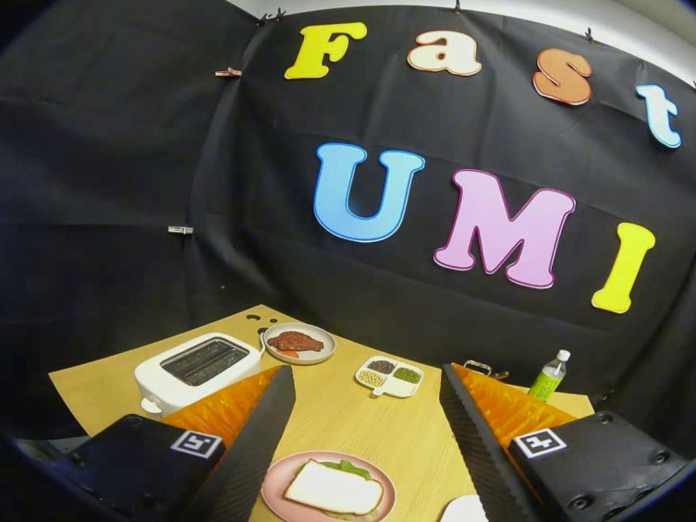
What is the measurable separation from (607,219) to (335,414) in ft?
2.831

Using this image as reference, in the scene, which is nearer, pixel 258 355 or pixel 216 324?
pixel 258 355

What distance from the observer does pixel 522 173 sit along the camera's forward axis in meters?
0.663

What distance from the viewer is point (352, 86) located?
2.648ft

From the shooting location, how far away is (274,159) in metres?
0.945

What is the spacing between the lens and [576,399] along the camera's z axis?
600mm

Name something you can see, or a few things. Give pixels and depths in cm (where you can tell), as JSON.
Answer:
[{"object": "white toaster", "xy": [194, 370], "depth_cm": 37.7}, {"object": "round pink plate", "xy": [280, 497]}]

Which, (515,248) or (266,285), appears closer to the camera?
(515,248)

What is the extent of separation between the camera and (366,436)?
0.483m

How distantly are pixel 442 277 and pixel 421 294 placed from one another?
8.1cm

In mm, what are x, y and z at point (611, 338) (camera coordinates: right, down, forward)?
(762, 276, 609)

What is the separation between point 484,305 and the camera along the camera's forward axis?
29.66 inches

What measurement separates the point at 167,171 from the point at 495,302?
115.4cm

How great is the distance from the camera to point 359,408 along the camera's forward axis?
56.7 cm

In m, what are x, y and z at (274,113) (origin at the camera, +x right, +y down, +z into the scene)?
(-0.268, -0.589, 0.925)

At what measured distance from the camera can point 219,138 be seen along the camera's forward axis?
0.995m

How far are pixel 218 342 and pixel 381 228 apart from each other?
0.550 meters

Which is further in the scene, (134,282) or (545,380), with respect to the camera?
(134,282)
